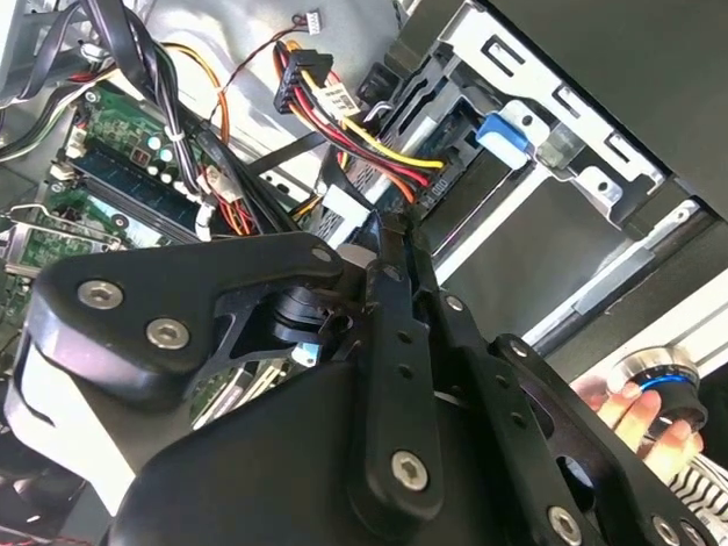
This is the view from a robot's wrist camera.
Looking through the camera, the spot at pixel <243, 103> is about 29.2 centimeters away.
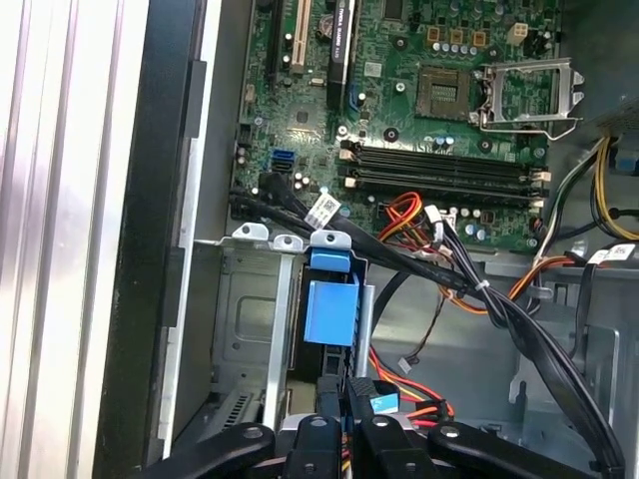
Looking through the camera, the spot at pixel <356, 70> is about 31.5 centimeters away.
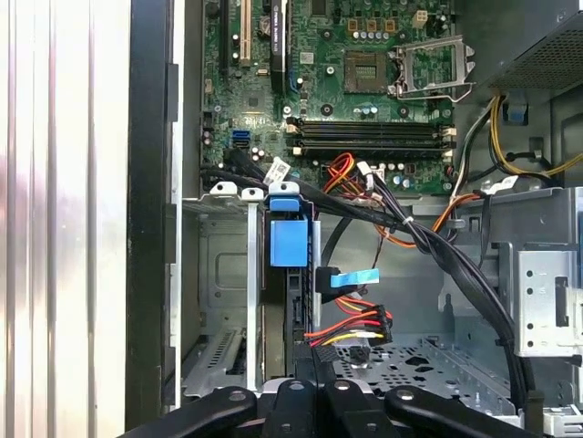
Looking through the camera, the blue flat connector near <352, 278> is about 19.2 centimeters away.
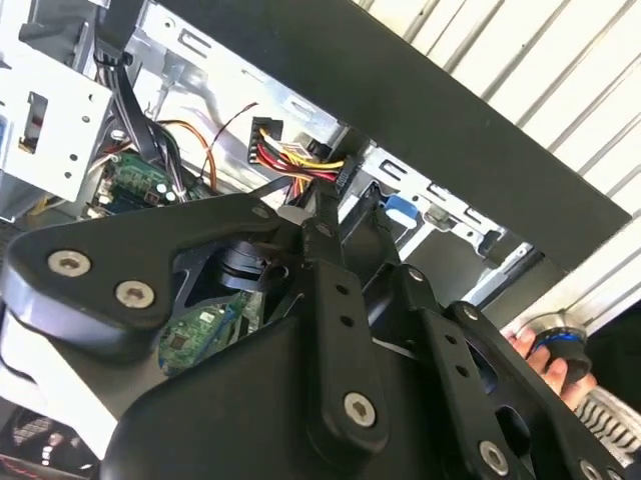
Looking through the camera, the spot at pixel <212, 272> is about 10.3 centimeters away.
